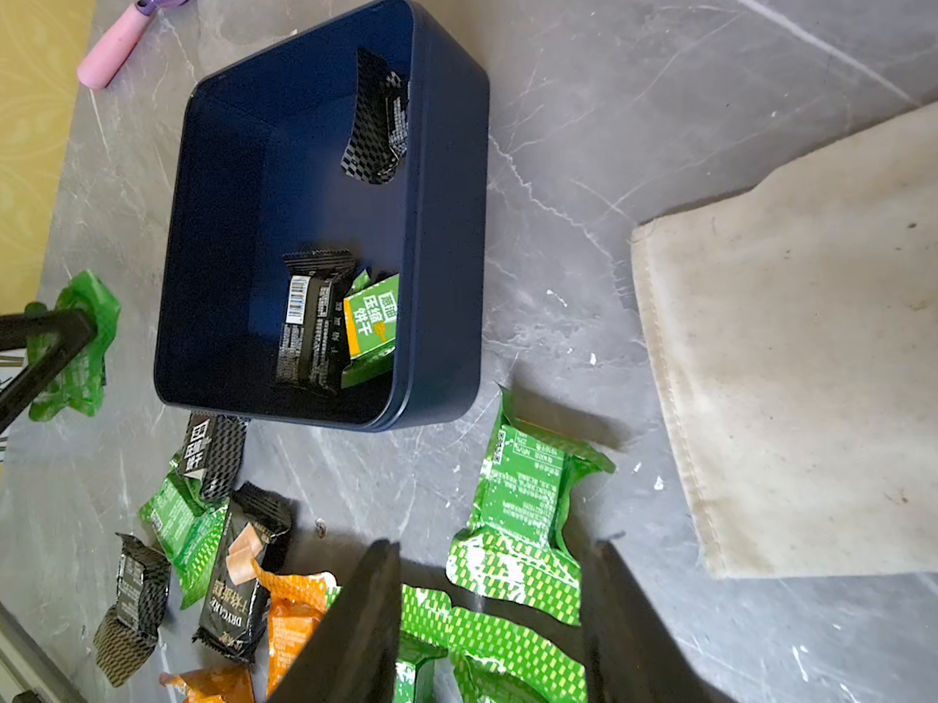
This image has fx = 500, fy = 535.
Question: In this shot, which object is farther from the gripper's fingertips, the black cookie packet at (258,510) or the black checkered packet at (376,149)?
Answer: The black cookie packet.

Question: Someone wants to drag the black checkered packet at (376,149) to the orange packet at (229,690). Do they drag it right or left in the picture?
Answer: Left.

Question: Assuming the black checkered packet at (376,149) stays put, should the orange packet at (229,690) be carried down or up in the picture to reach it?
Answer: Up.

